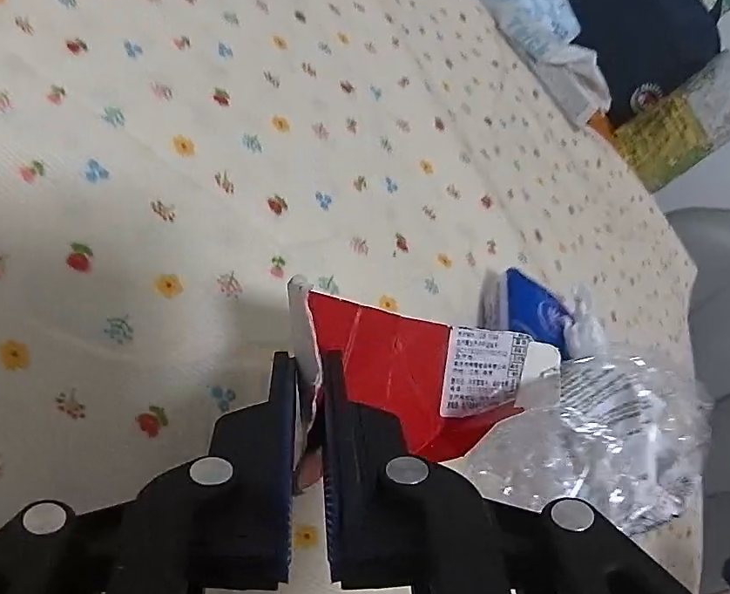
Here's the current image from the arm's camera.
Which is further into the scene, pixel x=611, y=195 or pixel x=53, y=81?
Pixel x=611, y=195.
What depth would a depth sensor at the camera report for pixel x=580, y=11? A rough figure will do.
50 cm.
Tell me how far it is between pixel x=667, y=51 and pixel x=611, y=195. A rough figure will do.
23 cm.
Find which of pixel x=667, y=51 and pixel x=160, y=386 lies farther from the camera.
Pixel x=667, y=51.
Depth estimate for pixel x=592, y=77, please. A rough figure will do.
53 cm.
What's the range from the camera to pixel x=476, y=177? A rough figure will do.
27 cm.
